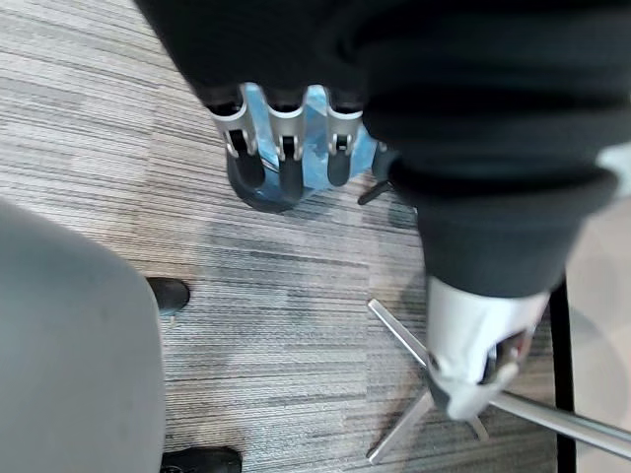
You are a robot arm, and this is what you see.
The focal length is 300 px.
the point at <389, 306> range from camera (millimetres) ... 681
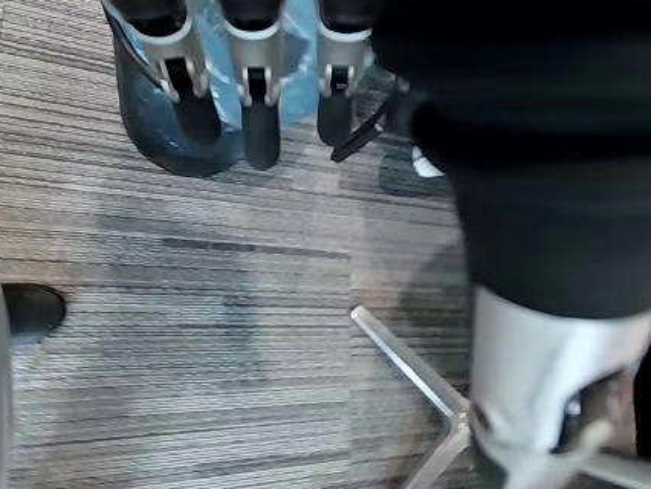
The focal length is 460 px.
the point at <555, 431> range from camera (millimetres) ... 75
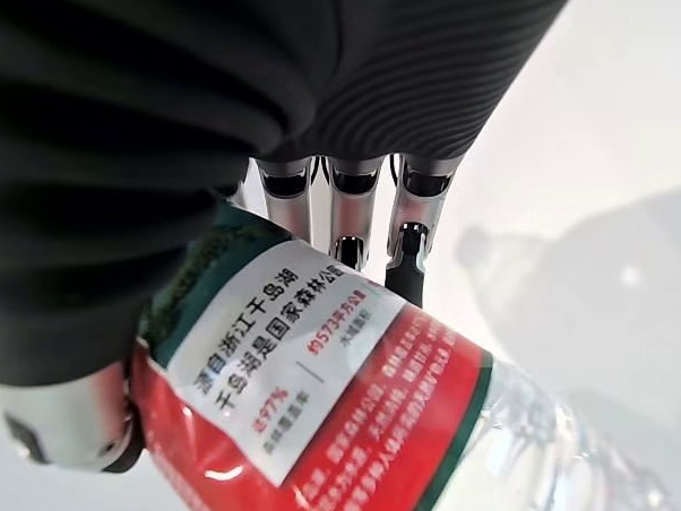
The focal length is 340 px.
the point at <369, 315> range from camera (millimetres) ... 76
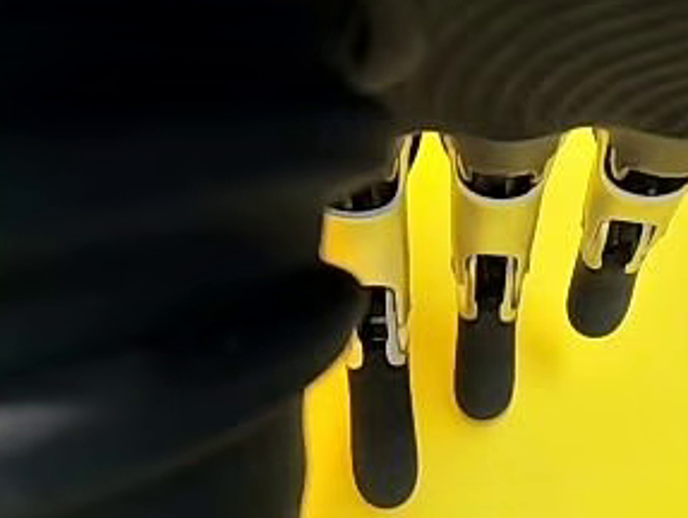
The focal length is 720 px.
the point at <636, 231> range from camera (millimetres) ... 124
